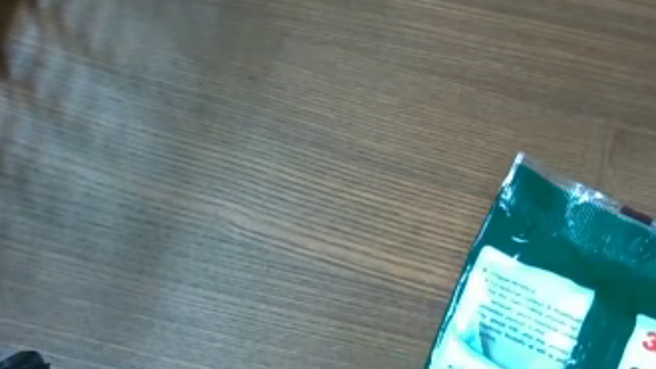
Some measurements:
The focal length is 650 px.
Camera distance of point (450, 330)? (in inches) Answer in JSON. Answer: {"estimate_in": 10.7}
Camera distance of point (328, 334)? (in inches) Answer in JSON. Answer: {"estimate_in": 11.2}
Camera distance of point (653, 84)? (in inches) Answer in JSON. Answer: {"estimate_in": 11.7}
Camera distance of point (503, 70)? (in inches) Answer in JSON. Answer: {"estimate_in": 12.0}
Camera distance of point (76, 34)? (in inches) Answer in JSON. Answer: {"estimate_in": 12.7}
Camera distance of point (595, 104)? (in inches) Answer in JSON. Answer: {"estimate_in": 11.7}
